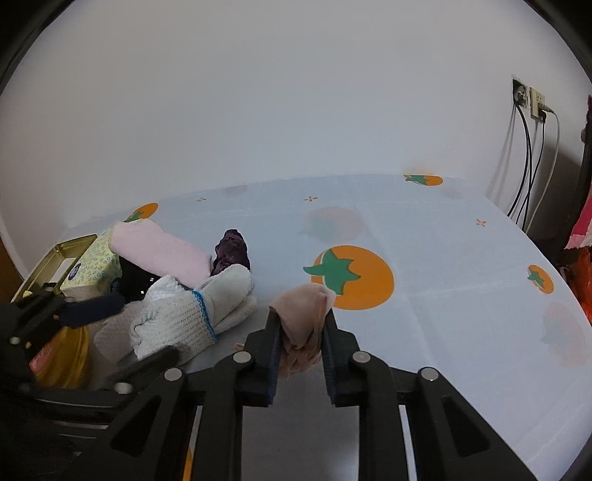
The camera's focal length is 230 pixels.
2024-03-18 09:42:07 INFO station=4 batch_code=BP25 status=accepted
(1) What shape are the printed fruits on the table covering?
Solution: Round or oval
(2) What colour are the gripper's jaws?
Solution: The gripper's jaws are black.
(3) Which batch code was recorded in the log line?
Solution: The recorded batch code was BP25.
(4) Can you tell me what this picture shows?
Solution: A black gripper holds a crumpled pinkish cloth over a table with a fruit-print cover, with a pile of gloves and other fabric items to the left and cables plugged into the wall at the back.
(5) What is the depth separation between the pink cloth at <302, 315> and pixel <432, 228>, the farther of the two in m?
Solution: 0.147 metres
